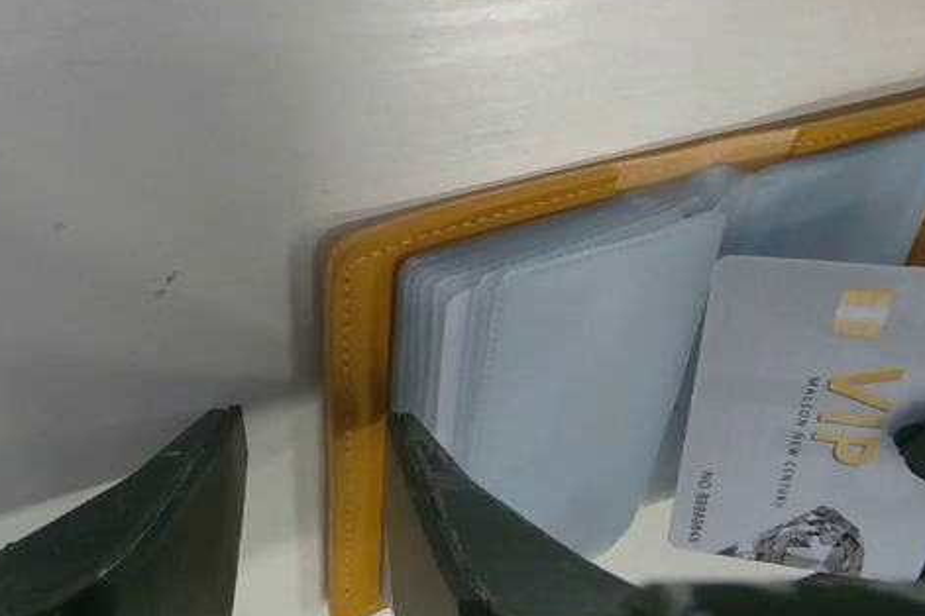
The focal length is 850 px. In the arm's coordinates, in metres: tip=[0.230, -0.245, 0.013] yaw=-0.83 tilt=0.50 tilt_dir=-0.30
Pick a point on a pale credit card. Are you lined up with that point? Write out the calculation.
Pale credit card: pixel (853, 350)
Spot straight below the gripper: (297, 397)
Gap right in the picture ≈ 0.104 m
Gap up in the picture ≈ 0.000 m
Picture right, in the arm's axes = (cos(yaw), sin(yaw)) = (cos(-0.83), sin(-0.83)) = (0.675, -0.738)
Picture up, in the arm's axes = (-sin(yaw), cos(yaw)) = (0.738, 0.675)
Move = gap right × picture right + gap up × picture up = 0.104 × (0.675, -0.738) + 0.000 × (0.738, 0.675) = (0.070, -0.077) m
Target = tip + move = (0.230, -0.245) + (0.070, -0.077) = (0.300, -0.322) m
Distance to move = √(0.070² + (-0.077)²) = 0.104 m
Lined up (within 0.02 m)? 0.104 ≥ 0.02, so no
